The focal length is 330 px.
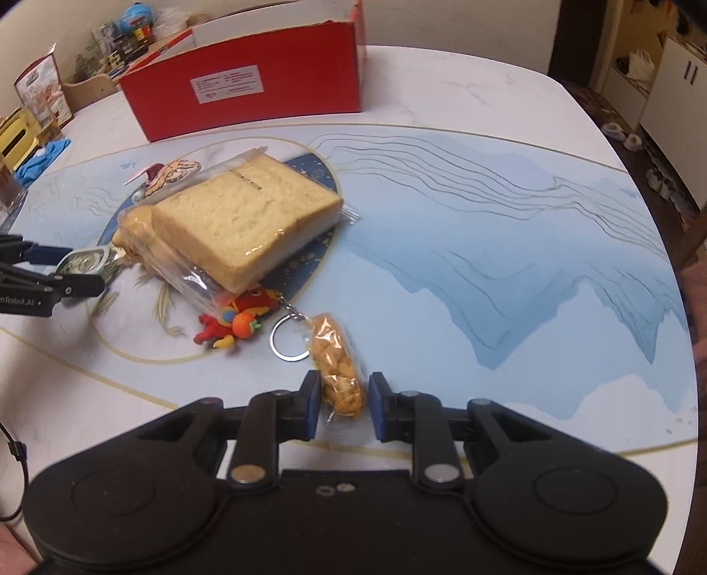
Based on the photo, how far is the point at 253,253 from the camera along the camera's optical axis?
0.561 ft

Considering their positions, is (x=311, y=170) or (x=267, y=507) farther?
(x=311, y=170)

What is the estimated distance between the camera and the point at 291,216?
0.636 ft

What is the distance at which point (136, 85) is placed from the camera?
10.39 inches

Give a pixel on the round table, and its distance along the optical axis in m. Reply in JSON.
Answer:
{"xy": [486, 248], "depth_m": 0.216}

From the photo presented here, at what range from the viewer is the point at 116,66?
696 millimetres

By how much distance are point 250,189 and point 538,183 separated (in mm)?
244

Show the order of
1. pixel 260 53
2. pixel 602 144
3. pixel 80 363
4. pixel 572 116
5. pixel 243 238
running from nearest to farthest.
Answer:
pixel 243 238 < pixel 80 363 < pixel 260 53 < pixel 602 144 < pixel 572 116

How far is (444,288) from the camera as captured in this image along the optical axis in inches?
8.00

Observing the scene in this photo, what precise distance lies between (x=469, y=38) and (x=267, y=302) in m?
1.260

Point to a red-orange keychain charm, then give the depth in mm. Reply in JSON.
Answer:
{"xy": [234, 321], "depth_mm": 187}

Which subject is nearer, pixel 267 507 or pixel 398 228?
pixel 267 507

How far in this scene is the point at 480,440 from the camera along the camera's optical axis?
7.8 cm

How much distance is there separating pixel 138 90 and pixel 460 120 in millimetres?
376

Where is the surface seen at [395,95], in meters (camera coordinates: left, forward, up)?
(-0.058, 0.337, 0.249)

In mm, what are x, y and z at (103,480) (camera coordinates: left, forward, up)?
(48, 44, -35)

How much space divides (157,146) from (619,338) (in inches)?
20.57

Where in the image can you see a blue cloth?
[42,157]

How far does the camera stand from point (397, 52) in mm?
424

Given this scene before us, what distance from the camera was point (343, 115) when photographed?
0.318 metres
